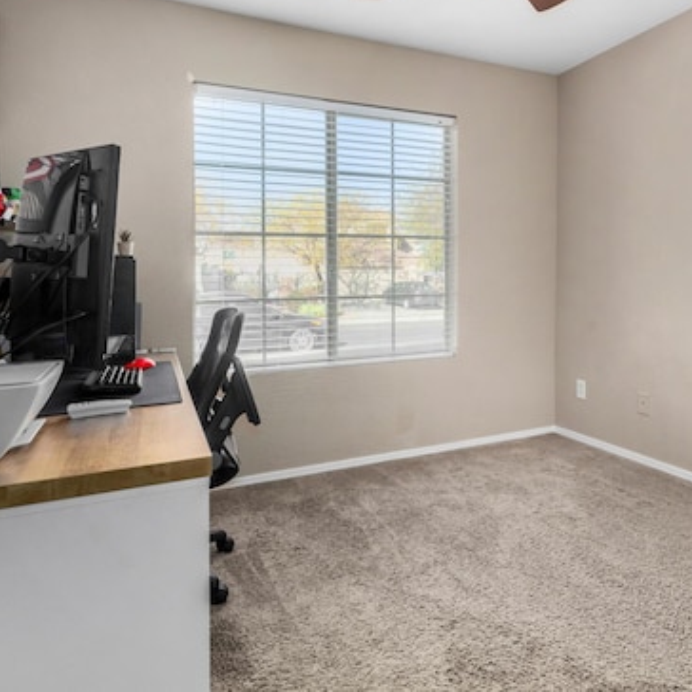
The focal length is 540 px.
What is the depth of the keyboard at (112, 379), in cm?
135.6
